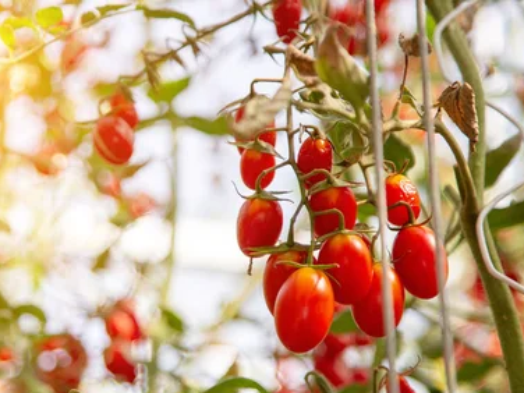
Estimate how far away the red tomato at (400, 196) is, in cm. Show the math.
Endpoints: (396, 172), (401, 227)
Actual span ~ 2.6 cm
Span in the image = sqrt((401 - 396)**2 + (227 - 172)**2) = 55 px
Focal length ~ 1950 px
Depth = focal length * actual span / span in the image = 1950 * 2.6 / 55 = 92.2 cm
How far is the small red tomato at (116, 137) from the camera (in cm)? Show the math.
Endpoints: (113, 115), (113, 165)
Actual span ~ 2.8 cm
Span in the image = 165 - 115 = 50 px
Depth = focal length * actual span / span in the image = 1950 * 2.8 / 50 = 109.2 cm
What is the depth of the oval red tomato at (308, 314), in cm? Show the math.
Endpoints: (305, 265), (304, 353)
Actual span ~ 4.0 cm
Span in the image = sqrt((305 - 304)**2 + (353 - 265)**2) = 88 px
Depth = focal length * actual span / span in the image = 1950 * 4.0 / 88 = 88.6 cm
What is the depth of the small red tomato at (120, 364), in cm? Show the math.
Endpoints: (115, 340), (129, 383)
Actual span ~ 3.1 cm
Span in the image = sqrt((129 - 115)**2 + (383 - 340)**2) = 45 px
Depth = focal length * actual span / span in the image = 1950 * 3.1 / 45 = 134.3 cm
